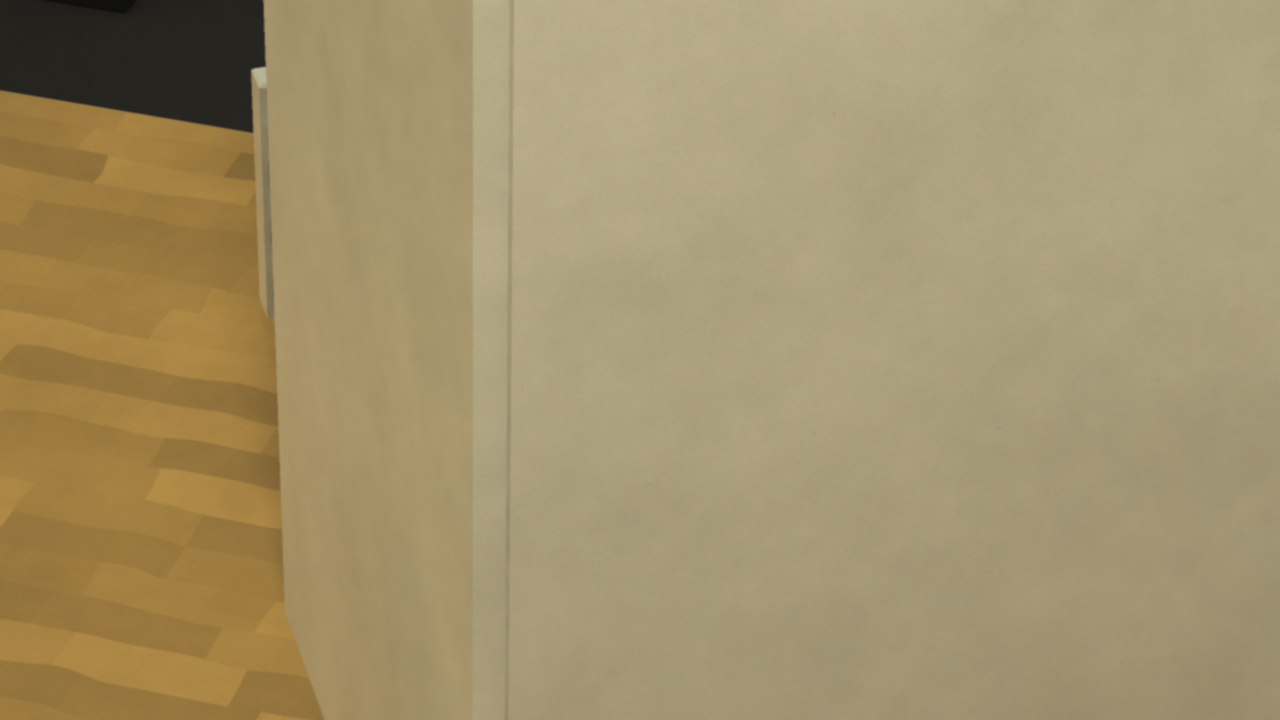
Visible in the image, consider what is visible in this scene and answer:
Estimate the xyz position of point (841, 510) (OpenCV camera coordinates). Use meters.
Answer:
(0.049, 0.036, 0.921)

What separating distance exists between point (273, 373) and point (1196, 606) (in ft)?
1.37

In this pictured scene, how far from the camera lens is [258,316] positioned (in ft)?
4.32

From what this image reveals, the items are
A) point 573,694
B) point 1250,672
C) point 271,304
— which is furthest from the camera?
point 271,304

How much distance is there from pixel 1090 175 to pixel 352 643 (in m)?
0.29

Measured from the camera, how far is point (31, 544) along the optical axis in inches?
47.60

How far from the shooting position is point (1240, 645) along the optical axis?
3.238 ft

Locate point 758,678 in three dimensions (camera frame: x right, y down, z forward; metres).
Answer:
(0.029, 0.079, 0.944)

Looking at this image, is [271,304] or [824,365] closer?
[824,365]

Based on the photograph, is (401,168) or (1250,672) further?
(1250,672)

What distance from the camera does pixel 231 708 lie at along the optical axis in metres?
1.15

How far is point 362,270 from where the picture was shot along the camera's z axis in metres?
0.98

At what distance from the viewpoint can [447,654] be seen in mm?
946

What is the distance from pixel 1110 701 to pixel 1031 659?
0.03 metres

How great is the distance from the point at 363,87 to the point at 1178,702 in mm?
265

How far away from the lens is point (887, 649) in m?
0.95

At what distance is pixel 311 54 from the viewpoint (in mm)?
1004

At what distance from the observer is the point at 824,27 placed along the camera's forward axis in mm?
841

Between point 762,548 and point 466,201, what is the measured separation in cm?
12.7

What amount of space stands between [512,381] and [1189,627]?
8.30 inches

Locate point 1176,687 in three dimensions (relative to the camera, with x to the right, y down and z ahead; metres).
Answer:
(0.139, 0.085, 0.989)

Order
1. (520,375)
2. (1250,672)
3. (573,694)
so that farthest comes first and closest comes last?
(1250,672), (573,694), (520,375)
